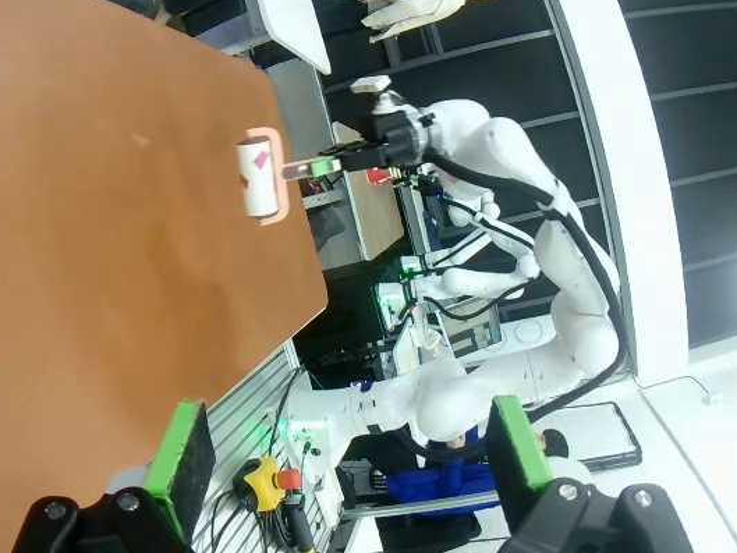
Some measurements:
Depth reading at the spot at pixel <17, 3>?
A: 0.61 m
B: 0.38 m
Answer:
B: 0.38 m
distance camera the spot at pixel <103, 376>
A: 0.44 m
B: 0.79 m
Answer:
A: 0.44 m
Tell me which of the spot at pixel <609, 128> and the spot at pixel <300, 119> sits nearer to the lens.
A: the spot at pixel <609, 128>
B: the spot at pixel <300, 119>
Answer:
B: the spot at pixel <300, 119>
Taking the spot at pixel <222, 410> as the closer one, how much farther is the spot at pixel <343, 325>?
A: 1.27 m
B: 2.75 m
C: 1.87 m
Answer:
A: 1.27 m
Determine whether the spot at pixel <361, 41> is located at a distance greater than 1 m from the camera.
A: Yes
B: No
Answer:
A: Yes
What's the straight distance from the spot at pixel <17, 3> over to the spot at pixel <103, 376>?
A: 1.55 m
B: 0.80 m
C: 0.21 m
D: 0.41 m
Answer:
D: 0.41 m
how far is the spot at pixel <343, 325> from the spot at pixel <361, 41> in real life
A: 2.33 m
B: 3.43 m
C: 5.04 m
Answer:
A: 2.33 m
